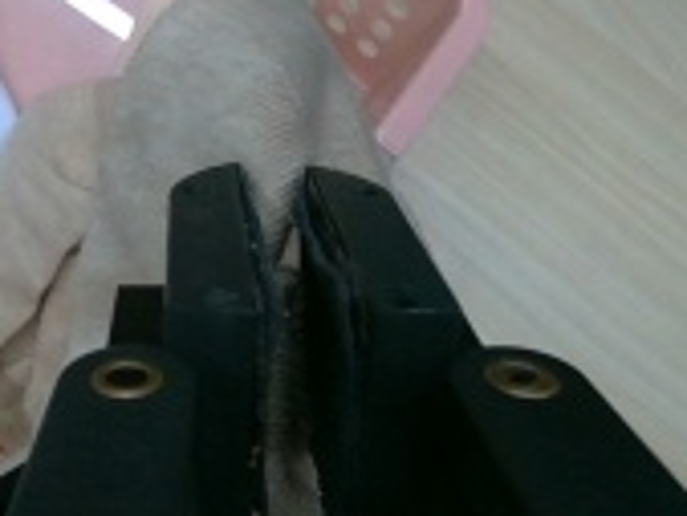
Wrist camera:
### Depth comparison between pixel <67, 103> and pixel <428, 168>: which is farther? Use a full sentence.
In terms of distance to the camera, between pixel <67, 103> and pixel <428, 168> the larger belongs to pixel <428, 168>.

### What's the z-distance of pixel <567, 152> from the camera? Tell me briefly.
In camera coordinates, pixel <567, 152> has a depth of 37.3 centimetres.

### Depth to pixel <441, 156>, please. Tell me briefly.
The photo places pixel <441, 156> at a depth of 35.8 centimetres.

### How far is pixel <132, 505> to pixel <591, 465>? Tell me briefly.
Straight-line distance, pixel <132, 505> to pixel <591, 465>: 3.2 centimetres.

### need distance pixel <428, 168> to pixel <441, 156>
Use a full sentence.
The direct distance between pixel <428, 168> and pixel <441, 156> works out to 0.7 centimetres.

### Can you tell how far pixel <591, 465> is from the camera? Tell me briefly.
Pixel <591, 465> is at a depth of 6.7 centimetres.

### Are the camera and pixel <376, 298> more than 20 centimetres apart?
No.

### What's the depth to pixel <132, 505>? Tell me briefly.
The photo places pixel <132, 505> at a depth of 5.9 centimetres.

